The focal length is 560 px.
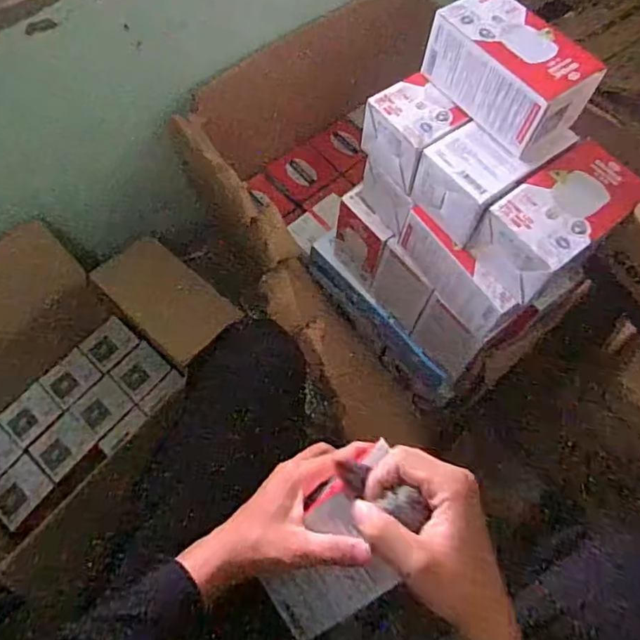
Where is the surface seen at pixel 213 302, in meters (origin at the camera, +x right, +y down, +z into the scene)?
(-0.197, -0.044, 1.038)

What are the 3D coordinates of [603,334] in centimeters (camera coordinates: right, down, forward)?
(31.6, 0.8, 64.7)

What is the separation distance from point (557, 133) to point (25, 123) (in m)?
0.711

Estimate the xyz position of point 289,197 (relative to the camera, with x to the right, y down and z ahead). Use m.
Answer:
(-0.071, -0.284, 1.220)

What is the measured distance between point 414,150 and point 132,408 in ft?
2.386

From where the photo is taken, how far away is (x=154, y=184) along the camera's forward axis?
963 millimetres

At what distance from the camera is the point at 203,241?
1015 mm

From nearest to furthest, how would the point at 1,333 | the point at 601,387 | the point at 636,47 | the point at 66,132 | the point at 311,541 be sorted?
the point at 311,541 → the point at 601,387 → the point at 66,132 → the point at 1,333 → the point at 636,47

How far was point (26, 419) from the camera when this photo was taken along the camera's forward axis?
40.42 inches

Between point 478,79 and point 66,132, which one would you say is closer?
point 478,79

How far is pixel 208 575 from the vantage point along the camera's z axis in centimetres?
50.5

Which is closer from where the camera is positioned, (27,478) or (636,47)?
(27,478)

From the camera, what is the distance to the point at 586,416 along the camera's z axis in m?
0.690

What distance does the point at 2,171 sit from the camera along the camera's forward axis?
2.633ft

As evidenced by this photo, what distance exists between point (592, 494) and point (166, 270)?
29.12 inches

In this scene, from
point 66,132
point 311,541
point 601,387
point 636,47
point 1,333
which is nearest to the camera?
point 311,541

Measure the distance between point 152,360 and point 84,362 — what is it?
124mm

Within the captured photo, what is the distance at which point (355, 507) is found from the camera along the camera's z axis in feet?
1.437

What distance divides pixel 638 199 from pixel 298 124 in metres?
0.809

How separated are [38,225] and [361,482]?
729 millimetres

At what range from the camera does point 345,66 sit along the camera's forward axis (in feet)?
3.641

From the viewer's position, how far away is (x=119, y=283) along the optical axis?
3.348 ft
